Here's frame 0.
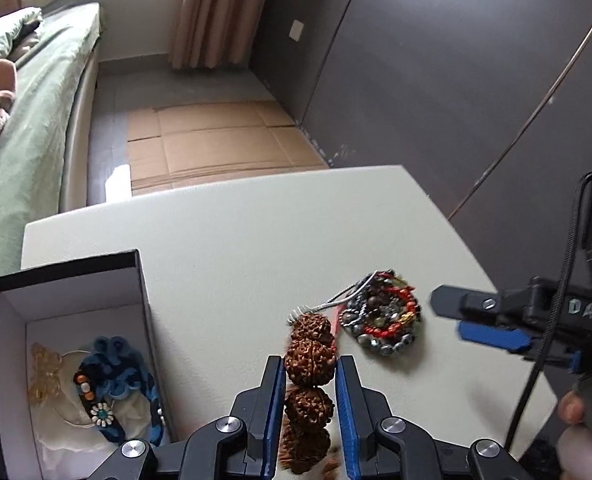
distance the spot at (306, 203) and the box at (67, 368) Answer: ~0.246 m
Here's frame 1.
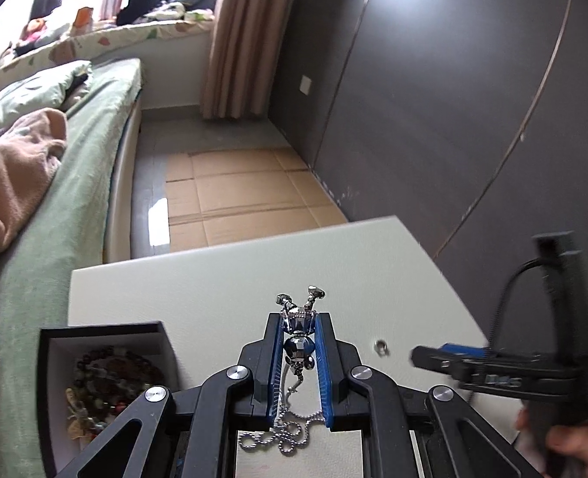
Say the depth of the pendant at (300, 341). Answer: ~0.114 m
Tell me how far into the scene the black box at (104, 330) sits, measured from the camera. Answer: ~0.141 m
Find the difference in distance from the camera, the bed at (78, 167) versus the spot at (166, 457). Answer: ~0.293 m
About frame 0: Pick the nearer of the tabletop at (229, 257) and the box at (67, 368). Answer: The box
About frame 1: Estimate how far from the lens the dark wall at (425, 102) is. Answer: ~0.637 m
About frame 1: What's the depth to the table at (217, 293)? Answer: ~0.244 m
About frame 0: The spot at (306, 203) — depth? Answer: ~0.302 m
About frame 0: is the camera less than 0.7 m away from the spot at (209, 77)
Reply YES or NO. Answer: NO
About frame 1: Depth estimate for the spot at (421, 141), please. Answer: ~0.684 m
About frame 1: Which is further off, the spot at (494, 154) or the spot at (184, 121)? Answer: The spot at (184, 121)
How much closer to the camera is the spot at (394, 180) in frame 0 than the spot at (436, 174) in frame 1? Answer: 0.291 m
